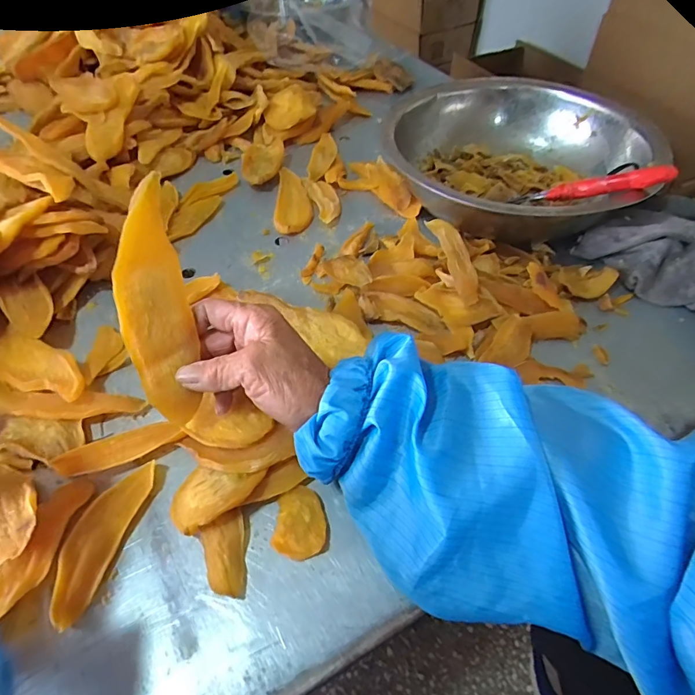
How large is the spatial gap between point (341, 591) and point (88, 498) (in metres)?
0.187

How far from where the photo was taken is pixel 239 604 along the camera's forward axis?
0.270 metres

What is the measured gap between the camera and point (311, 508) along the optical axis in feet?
0.985

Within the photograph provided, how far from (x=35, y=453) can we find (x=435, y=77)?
0.775m

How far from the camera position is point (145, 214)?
270 mm

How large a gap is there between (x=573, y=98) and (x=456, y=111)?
0.453ft

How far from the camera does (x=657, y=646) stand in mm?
235

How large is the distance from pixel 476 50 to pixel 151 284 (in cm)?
208.6

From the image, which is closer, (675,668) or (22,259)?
(675,668)

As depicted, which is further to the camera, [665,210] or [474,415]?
[665,210]

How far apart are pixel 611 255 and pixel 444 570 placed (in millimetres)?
360

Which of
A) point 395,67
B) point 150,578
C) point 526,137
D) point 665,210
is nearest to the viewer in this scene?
point 150,578

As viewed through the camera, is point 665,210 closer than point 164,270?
No

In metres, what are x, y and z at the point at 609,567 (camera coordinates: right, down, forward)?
(0.139, 0.116, 0.233)

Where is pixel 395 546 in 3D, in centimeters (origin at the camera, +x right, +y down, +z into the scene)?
(2.8, 11.6, 25.6)

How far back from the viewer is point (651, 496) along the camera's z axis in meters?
0.238

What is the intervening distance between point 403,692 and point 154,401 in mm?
848

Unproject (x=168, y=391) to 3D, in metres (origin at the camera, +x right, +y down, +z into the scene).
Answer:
(-0.116, 0.029, 0.284)

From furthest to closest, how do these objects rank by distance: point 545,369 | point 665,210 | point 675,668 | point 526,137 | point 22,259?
point 526,137, point 665,210, point 22,259, point 545,369, point 675,668

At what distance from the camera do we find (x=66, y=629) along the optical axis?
0.263 m

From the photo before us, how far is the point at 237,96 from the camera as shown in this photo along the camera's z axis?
0.624m

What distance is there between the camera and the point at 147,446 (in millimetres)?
321

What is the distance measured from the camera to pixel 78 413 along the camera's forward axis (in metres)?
0.338
